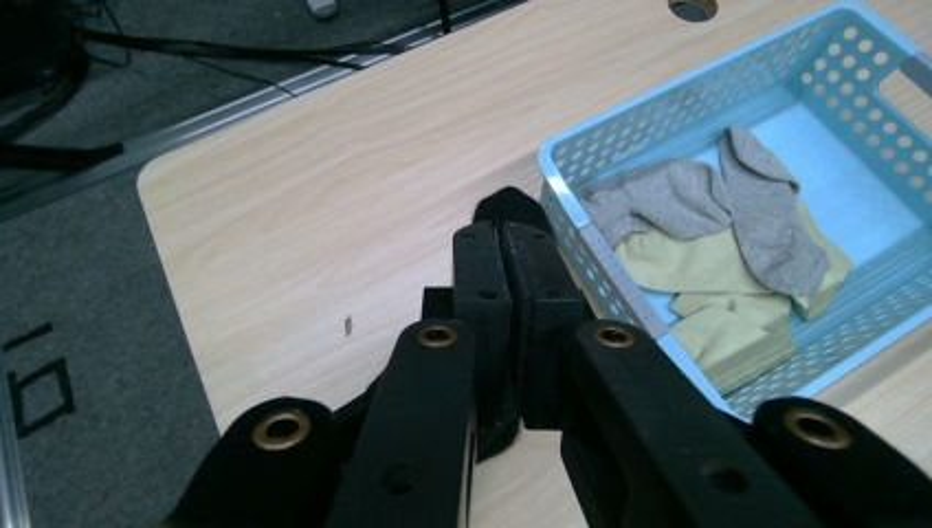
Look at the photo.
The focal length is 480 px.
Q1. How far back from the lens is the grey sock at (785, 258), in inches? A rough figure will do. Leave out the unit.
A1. 14

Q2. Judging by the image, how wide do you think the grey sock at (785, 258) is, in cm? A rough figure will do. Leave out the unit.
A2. 5

